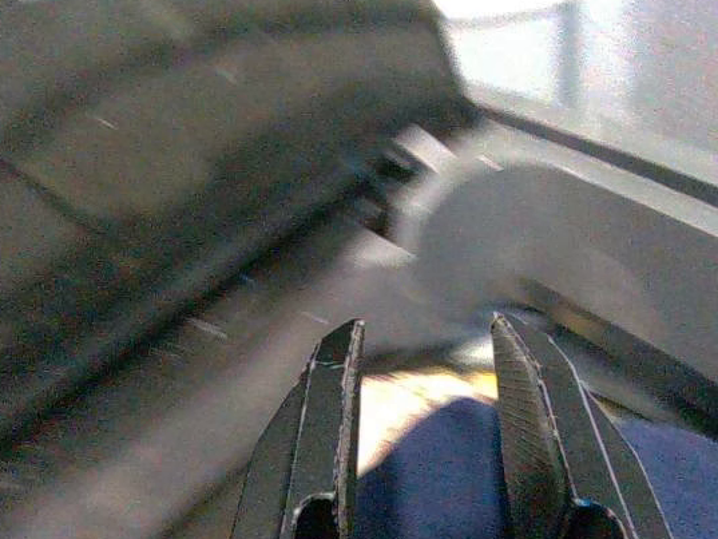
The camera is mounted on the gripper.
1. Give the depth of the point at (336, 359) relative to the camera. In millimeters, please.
91 mm
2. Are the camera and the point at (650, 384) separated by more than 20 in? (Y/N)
N
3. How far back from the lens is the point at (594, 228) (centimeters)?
22.3 cm
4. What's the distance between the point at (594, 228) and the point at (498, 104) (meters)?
0.076 m
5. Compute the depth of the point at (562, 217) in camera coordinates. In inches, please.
9.2 in
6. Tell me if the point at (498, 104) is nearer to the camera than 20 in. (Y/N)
Y
